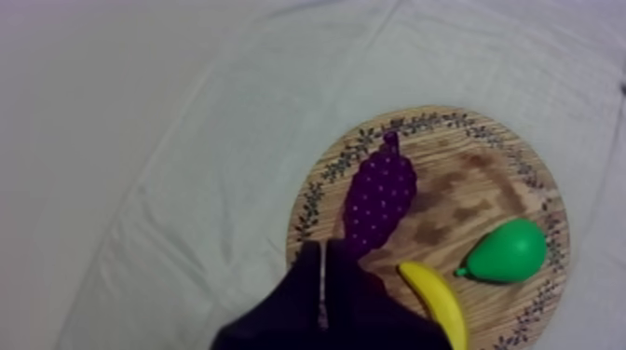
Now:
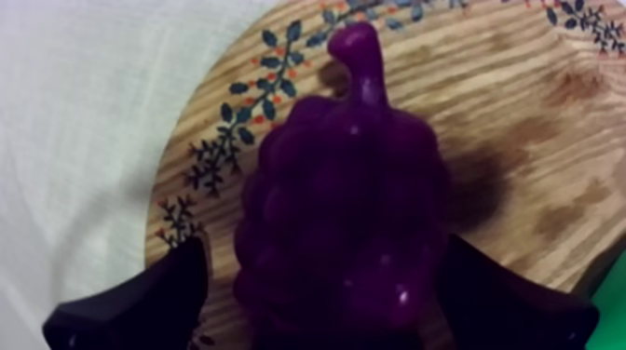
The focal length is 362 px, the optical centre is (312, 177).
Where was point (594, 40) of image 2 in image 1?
[487, 142]
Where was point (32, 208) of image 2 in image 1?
[226, 180]
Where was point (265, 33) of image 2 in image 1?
[360, 130]
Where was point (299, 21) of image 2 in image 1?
[373, 128]
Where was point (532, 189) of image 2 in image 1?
[452, 199]
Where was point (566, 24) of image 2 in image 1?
[474, 136]
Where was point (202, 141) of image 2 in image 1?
[331, 163]
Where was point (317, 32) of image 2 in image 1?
[378, 133]
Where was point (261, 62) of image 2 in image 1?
[357, 140]
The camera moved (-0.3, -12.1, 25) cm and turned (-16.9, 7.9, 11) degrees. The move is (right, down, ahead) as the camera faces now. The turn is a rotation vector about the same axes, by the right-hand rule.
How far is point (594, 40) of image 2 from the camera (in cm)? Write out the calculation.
In image 1: (487, 142)
Lens distortion: too large to triangulate
Depth by eye: about 12.1 cm
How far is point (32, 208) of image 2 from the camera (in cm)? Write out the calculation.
In image 1: (226, 180)
Lens distortion: too large to triangulate
Depth by eye: about 18.0 cm
